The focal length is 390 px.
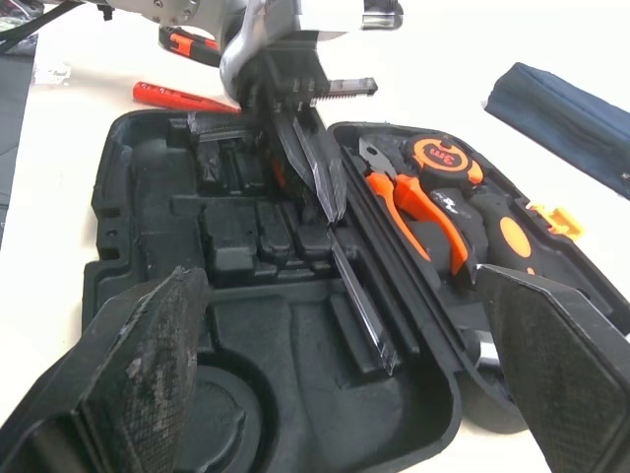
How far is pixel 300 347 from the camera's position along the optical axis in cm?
17.9

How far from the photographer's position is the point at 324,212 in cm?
22.1

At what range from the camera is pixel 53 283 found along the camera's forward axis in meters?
0.19

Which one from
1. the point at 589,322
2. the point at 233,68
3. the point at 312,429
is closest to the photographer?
the point at 589,322

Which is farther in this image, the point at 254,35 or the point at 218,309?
the point at 254,35

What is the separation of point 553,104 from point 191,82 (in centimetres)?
42.4

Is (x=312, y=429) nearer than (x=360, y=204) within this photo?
Yes

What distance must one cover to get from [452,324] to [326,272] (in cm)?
7.1

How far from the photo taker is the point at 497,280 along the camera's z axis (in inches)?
3.49

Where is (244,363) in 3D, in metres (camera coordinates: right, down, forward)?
(-0.029, 0.052, 0.160)

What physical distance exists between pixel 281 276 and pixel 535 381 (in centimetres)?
14.7

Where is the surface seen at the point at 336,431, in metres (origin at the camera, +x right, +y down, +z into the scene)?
(0.009, 0.079, 0.157)

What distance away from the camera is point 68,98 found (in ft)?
1.00

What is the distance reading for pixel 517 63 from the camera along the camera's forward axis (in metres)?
0.50

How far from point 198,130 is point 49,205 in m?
0.10

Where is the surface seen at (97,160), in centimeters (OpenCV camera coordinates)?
(-14.6, -5.2, 26.0)

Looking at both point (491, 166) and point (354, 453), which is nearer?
point (354, 453)

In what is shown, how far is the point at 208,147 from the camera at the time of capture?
263 mm

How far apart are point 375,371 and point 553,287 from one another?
0.12 m

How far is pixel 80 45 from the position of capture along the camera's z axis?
1.225 feet

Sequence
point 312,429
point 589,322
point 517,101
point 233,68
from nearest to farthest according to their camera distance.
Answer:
1. point 589,322
2. point 312,429
3. point 233,68
4. point 517,101

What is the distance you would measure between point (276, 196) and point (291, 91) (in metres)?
0.07

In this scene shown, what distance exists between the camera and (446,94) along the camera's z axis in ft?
1.76
